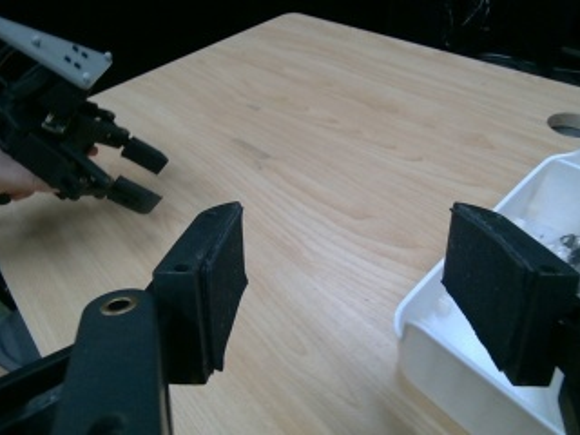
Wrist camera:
(1) Now determine: the surface at (87, 26) or the surface at (562, 198), which is farther from the camera?
Solution: The surface at (87, 26)
(2) What's the depth to the surface at (102, 62)? Report lengths in meters.
Solution: 0.319 metres
(3) Tell me the distance between the camera and the surface at (265, 95). Report lengths in meters.
Solution: 0.530 metres
